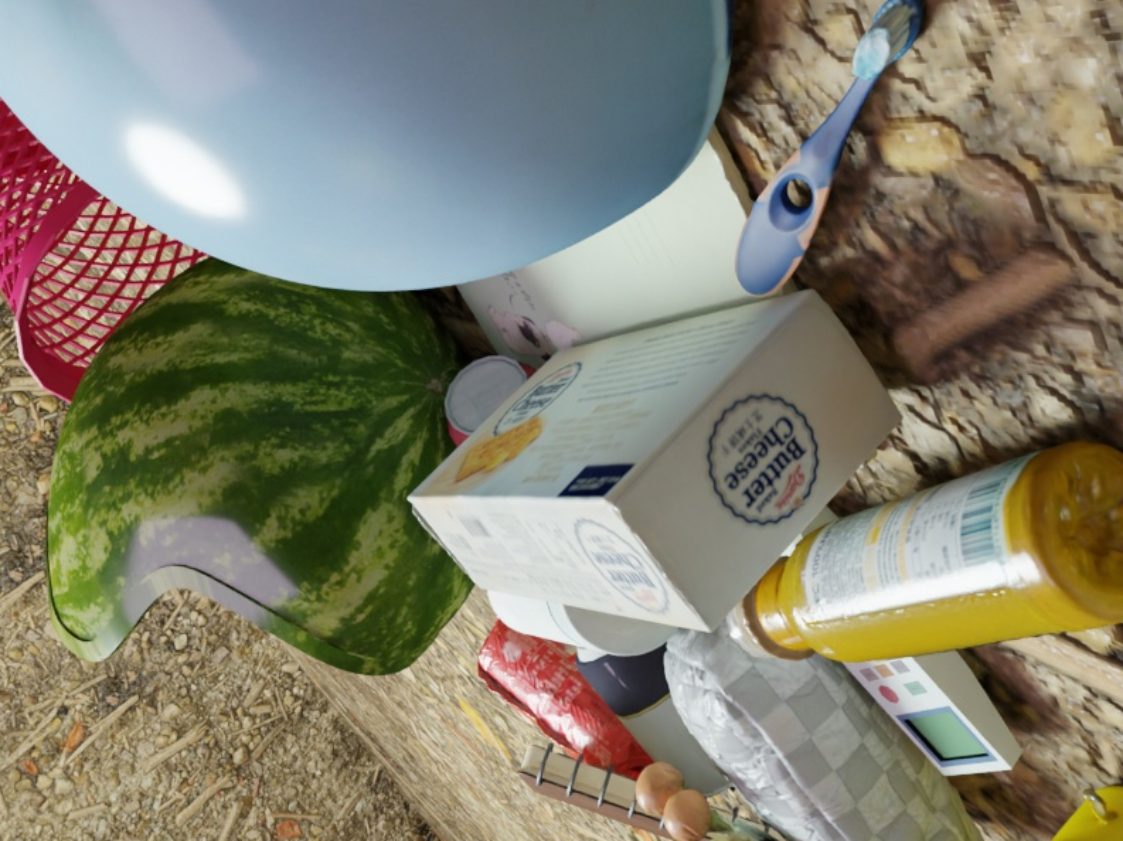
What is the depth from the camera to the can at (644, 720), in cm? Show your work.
Edges: (588, 649), (710, 795)
Real size parallel to the image plane ≈ 11.2 cm
Size in the image = √((710 - 588)² + (795 - 649)²) = 190 px
Focal length ≈ 1300 px
Depth = focal length × real size / size in the image = 1300 × 11.2 / 190 = 76.6 cm
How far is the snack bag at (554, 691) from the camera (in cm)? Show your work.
Edges: (487, 636), (645, 767)
Real size parallel to the image plane ≈ 14.3 cm
Size in the image = √((645 - 487)² + (767 - 636)²) = 205 px
Depth = focal length × real size / size in the image = 1300 × 14.3 / 205 = 90.7 cm
